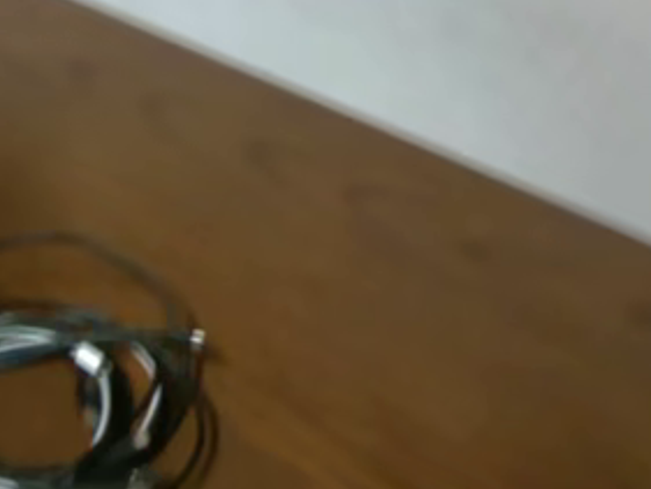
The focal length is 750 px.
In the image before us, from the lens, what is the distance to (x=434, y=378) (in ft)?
1.558

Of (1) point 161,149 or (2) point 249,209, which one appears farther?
(1) point 161,149

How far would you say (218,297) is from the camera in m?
0.503

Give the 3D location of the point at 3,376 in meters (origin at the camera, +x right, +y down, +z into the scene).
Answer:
(-0.185, 0.076, 0.435)

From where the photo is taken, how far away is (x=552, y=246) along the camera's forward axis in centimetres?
59.2

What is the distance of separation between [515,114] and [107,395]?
15.43 inches

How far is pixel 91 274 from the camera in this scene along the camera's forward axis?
505mm

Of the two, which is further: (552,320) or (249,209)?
(249,209)

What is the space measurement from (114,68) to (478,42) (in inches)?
13.10

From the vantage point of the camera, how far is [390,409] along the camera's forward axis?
1.485ft

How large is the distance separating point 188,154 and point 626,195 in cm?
35.9

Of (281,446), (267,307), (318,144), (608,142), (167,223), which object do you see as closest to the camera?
(281,446)

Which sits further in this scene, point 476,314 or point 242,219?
point 242,219

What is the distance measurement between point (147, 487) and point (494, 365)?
23.3 cm

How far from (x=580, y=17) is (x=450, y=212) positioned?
0.174 metres

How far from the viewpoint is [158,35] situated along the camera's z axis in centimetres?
76.3

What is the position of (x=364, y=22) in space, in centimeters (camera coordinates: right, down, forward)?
(3.4, -18.8, 64.5)

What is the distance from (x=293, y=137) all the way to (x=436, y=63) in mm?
137

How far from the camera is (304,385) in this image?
45.7 centimetres

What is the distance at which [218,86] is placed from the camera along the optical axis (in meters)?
0.703

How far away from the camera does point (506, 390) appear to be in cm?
47.6

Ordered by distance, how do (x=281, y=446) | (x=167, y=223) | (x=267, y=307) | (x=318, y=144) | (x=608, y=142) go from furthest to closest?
(x=318, y=144) > (x=608, y=142) > (x=167, y=223) > (x=267, y=307) > (x=281, y=446)

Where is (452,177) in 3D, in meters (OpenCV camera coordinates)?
(0.110, -0.057, 0.647)
